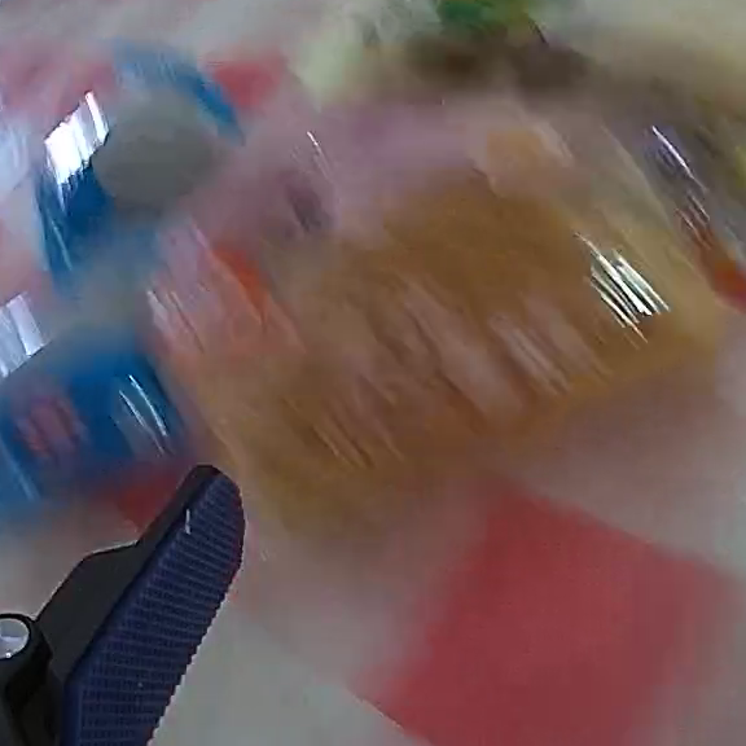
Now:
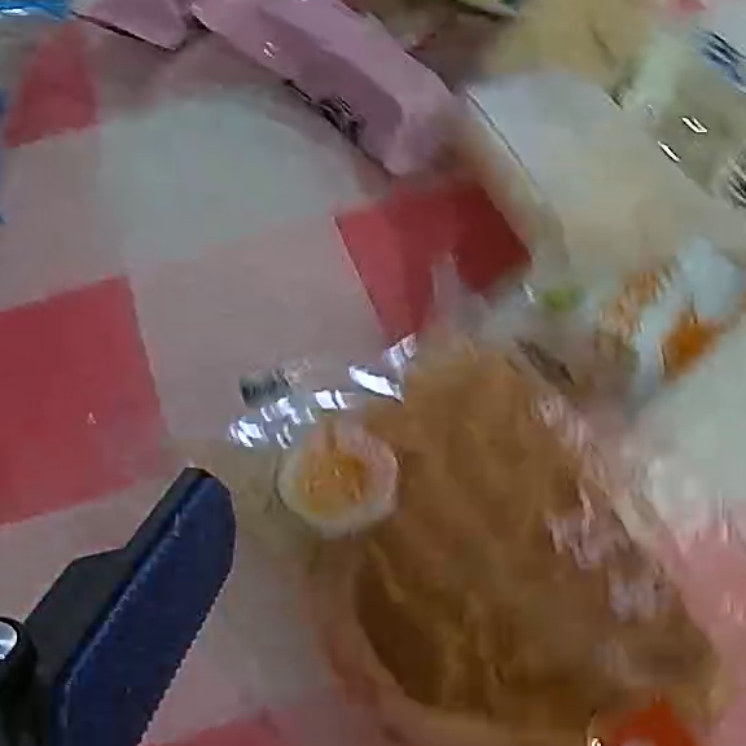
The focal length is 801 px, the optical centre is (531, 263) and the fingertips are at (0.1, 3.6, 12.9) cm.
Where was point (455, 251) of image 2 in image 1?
[703, 184]
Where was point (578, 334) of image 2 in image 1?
out of view
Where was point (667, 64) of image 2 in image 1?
out of view
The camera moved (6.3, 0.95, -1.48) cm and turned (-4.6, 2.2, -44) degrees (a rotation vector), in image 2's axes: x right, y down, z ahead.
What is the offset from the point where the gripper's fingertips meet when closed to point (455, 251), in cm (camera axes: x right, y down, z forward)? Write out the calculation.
Same point in image 1: (703, 184)
Lens distortion: small
Without the rotation = (703, 184) rotated by (4.6, -2.2, 44) degrees = (705, 256)
Parallax in x = 705 - 455 = 250 px
Pixels from centre = 705 - 531 = 174 px
Depth = (focal length · move right - pixels from centre · move ahead) / parallax = (801 · 6.3 - 174 · (-1.48)) / 250 = (5046.3 - (-257.52)) / 250 = 5303.82 / 250 = 21.2 cm
Right of the camera = (x - centre x) · depth / focal length = (455 - 531) · 21.2 / 801 = -2.0 cm
Down from the camera = (y - centre y) · depth / focal length = (251 - 263) · 21.2 / 801 = -0.3 cm
Offset = (right, down, depth) - fingertips = (-2.0, -0.3, 21.2) - (0.1, 3.6, 12.9) = (-2.1, -3.9, 8.3) cm
Would closing now pinch that exact spot? no
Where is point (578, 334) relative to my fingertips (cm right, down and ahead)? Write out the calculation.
Same point in image 1: out of view, so can't triangulate
Depth by eye ≈ 16.9 cm
Right of the camera = (x - centre x) · depth / focal length = (578 - 531) · 16.9 / 801 = 1.0 cm
Down from the camera = (y - centre y) · depth / focal length = (334 - 263) · 16.9 / 801 = 1.5 cm
Offset = (right, down, depth) - fingertips = (1.0, 1.5, 16.9) - (0.1, 3.6, 12.9) = (0.9, -2.1, 4.0) cm
Would closing now pinch that exact spot? no
